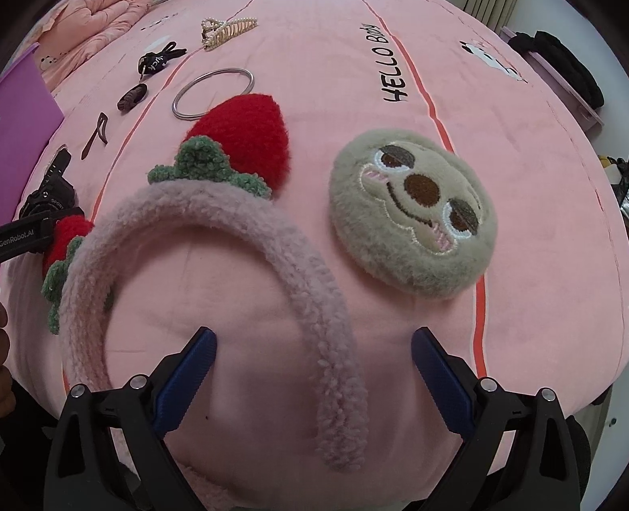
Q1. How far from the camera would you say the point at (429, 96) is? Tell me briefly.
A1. About 6.3 in from the camera.

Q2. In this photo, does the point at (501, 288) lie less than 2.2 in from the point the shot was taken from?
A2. No

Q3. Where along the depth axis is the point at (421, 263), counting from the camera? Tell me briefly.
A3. The point at (421, 263) sits about 3.0 in away.

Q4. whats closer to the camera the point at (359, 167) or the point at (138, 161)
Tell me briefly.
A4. Pretty sure it's the point at (359, 167).

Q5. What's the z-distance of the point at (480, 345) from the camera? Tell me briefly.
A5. Its depth is about 3.8 in.

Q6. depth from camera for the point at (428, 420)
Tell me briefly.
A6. It's about 3.4 in away.

